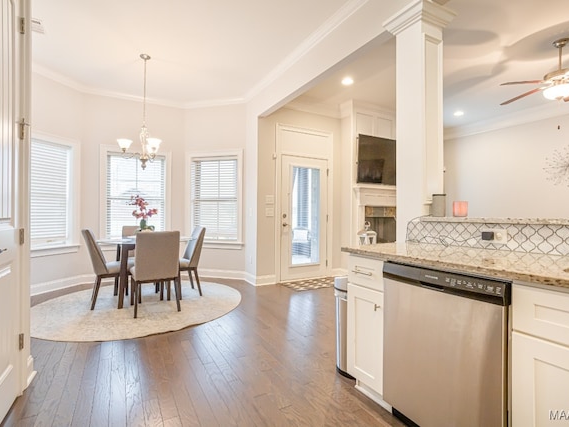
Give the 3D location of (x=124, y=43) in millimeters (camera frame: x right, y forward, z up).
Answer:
(-1860, 3570, 1981)

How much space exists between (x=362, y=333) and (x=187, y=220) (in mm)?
4246

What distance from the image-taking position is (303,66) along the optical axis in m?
3.61

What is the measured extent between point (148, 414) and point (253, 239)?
325 cm

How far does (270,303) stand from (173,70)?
343 cm

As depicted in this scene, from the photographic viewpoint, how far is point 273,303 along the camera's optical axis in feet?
12.6

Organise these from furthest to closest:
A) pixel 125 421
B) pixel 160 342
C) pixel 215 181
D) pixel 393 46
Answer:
pixel 215 181
pixel 393 46
pixel 160 342
pixel 125 421

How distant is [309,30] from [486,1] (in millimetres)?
1650

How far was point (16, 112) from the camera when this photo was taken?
191cm

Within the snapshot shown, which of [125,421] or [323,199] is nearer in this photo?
[125,421]

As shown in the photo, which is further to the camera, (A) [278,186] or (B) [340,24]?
(A) [278,186]

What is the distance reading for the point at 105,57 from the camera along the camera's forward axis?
3910 millimetres

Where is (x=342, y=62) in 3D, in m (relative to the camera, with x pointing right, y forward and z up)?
(0.58, 2.98, 1.50)

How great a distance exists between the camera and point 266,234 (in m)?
4.85

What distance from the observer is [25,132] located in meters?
2.01

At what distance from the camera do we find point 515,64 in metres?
3.90

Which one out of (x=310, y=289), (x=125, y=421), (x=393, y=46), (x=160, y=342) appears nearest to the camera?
(x=125, y=421)

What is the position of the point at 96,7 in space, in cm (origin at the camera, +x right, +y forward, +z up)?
(-180, 295, 198)

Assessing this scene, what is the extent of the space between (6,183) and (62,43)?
2800mm

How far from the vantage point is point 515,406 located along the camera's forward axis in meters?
1.13

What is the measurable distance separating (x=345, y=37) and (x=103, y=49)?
2921mm

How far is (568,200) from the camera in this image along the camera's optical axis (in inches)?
196

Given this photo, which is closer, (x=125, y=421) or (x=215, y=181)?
(x=125, y=421)
